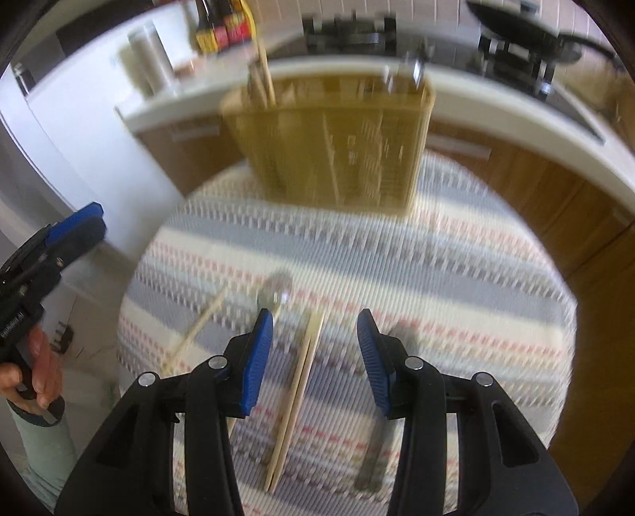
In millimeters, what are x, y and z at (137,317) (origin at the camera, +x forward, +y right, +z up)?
(270, -252, -83)

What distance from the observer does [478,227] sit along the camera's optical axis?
0.24 metres

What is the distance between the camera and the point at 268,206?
1.009 ft

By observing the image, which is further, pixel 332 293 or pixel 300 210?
pixel 300 210

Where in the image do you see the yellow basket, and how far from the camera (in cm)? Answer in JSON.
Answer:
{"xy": [330, 147], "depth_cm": 19.9}

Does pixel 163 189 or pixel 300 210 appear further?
pixel 163 189

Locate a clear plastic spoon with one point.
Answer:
(274, 294)

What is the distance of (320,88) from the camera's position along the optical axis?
0.682ft

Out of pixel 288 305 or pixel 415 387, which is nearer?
pixel 415 387

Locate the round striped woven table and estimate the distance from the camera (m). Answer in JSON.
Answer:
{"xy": [457, 246], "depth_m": 0.239}

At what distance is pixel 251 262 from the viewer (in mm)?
275

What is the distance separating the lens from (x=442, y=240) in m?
0.24

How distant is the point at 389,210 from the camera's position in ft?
0.86

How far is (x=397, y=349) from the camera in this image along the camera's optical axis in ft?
0.29

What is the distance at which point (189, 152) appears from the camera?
48.6cm

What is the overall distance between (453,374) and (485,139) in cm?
31.9

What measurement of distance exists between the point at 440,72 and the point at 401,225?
0.845 ft

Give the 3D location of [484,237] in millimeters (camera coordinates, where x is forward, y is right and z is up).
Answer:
(236, 196, 24)

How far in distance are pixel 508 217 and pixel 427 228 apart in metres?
0.12

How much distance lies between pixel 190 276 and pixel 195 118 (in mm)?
323

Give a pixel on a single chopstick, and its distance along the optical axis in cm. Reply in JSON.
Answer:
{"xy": [197, 328], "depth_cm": 25.0}
